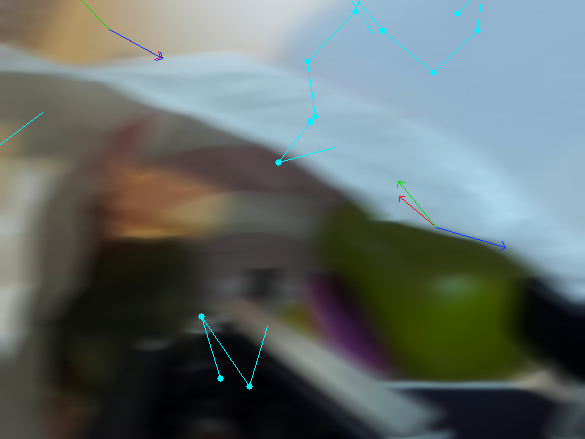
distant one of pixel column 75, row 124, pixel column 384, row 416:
Pixel column 75, row 124.
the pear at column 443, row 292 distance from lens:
156 mm.
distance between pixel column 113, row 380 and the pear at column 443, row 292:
110 mm.
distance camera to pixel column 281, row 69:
176 mm.
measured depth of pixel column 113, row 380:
90 mm.
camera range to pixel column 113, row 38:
203 mm.
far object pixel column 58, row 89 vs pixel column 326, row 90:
Pixel column 326, row 90.
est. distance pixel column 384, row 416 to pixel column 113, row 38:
197 mm.
